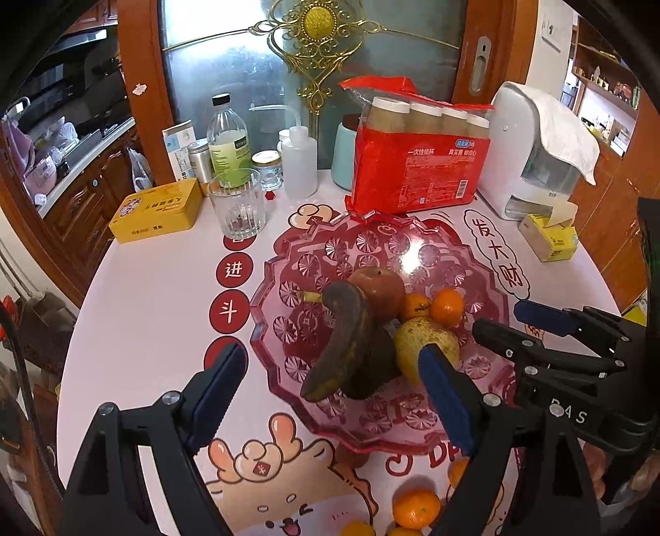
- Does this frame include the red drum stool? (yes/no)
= No.
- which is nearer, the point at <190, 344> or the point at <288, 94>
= point at <190, 344>
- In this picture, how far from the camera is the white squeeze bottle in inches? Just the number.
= 15.7
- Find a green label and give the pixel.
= <229, 140>
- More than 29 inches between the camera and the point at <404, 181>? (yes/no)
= No.
